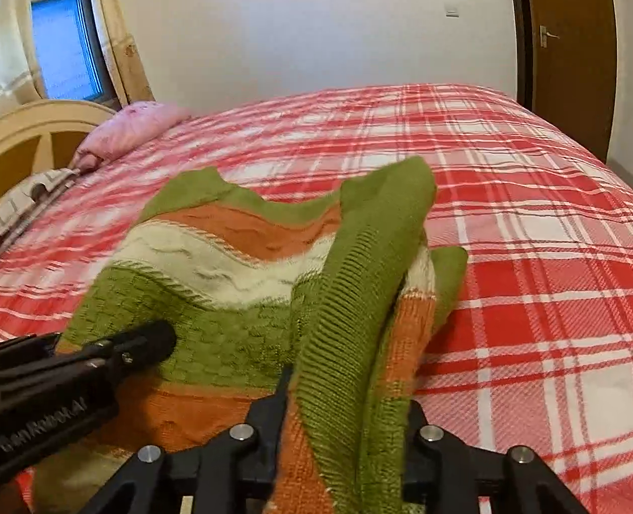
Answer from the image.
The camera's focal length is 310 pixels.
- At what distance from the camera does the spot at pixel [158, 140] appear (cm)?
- Around 109.1 cm.
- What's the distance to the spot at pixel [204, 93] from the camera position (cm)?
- The spot at pixel [204, 93] sits about 199.4 cm away.
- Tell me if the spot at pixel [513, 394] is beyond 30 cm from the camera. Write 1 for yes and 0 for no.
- 0
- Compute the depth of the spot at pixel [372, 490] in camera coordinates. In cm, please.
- Maybe 6.1 cm.
